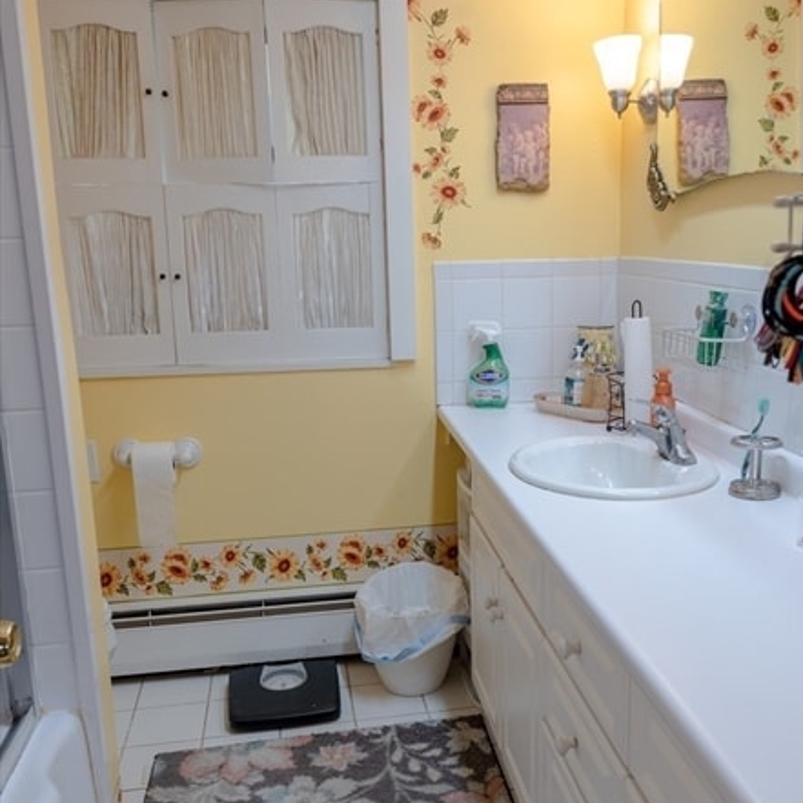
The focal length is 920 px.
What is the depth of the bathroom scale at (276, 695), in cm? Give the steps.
Opposite edges: (227, 701), (340, 689)
Physical span ~ 32.1 cm
Span in the image = sqrt((340 - 227)**2 + (701 - 689)**2) = 114 px
Depth = focal length * physical span / span in the image = 920 * 32.1 / 114 = 259.1 cm
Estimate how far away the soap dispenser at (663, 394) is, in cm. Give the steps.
Opposite edges: (660, 368), (660, 424)
Physical span ~ 13.2 cm
Span in the image = 424 - 368 = 56 px
Depth = focal length * physical span / span in the image = 920 * 13.2 / 56 = 216.9 cm
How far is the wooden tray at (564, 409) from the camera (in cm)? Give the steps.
Opposite edges: (533, 400), (607, 417)
Physical span ~ 20.7 cm
Span in the image = sqrt((607 - 533)**2 + (417 - 400)**2) = 76 px
Depth = focal length * physical span / span in the image = 920 * 20.7 / 76 = 250.6 cm
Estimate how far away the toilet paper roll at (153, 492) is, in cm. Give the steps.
Opposite edges: (150, 442), (161, 555)
Physical span ~ 32.1 cm
Span in the image = sqrt((161 - 150)**2 + (555 - 442)**2) = 114 px
Depth = focal length * physical span / span in the image = 920 * 32.1 / 114 = 259.1 cm
